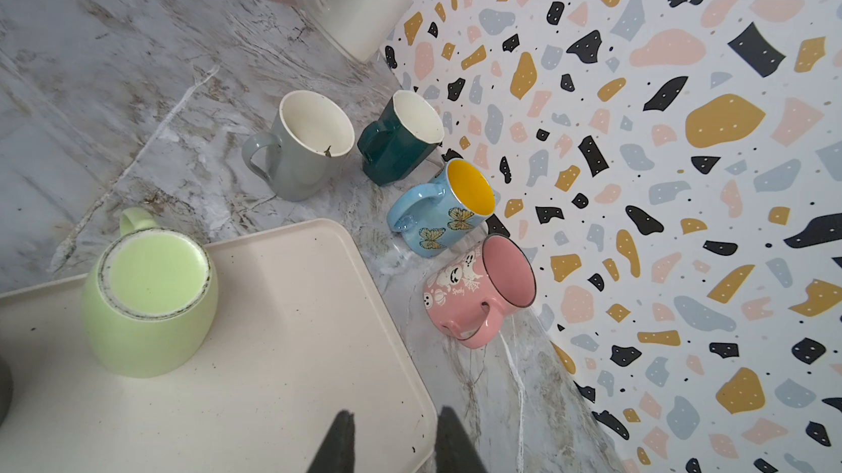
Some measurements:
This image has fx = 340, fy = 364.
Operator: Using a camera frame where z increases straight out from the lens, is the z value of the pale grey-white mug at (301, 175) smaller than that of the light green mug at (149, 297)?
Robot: no
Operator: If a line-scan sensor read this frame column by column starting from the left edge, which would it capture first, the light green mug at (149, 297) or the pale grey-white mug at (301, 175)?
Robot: the light green mug
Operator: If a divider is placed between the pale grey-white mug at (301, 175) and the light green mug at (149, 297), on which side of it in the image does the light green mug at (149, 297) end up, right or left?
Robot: left
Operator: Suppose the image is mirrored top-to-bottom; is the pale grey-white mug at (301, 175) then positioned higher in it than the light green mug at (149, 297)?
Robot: no
